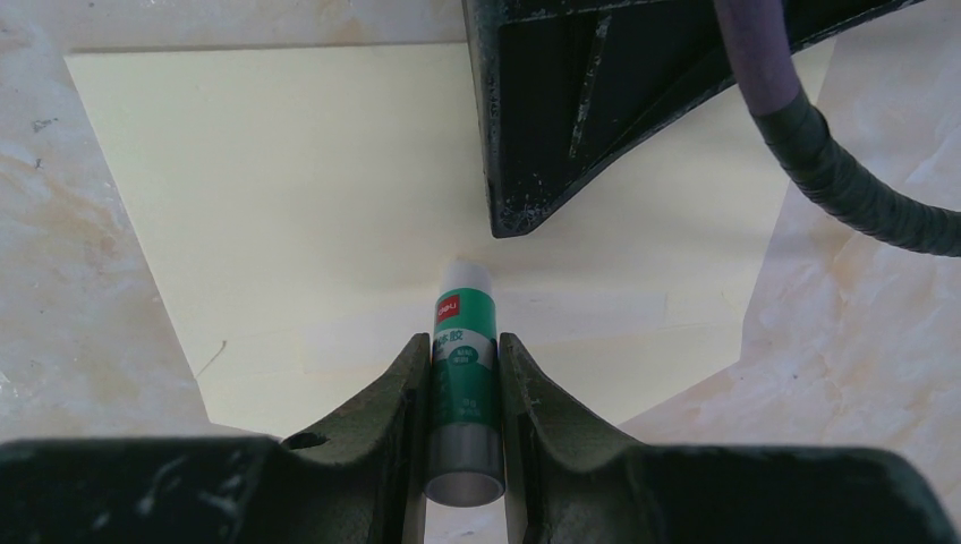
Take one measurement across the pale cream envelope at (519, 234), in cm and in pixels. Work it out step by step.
True size ≈ 22.1 cm
Endpoints: (141, 245), (771, 227)
Size in the image = sqrt((771 - 141)^2 + (245 - 227)^2) = 630 px
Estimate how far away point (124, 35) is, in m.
0.124
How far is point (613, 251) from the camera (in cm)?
18.0
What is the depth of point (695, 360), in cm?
21.7
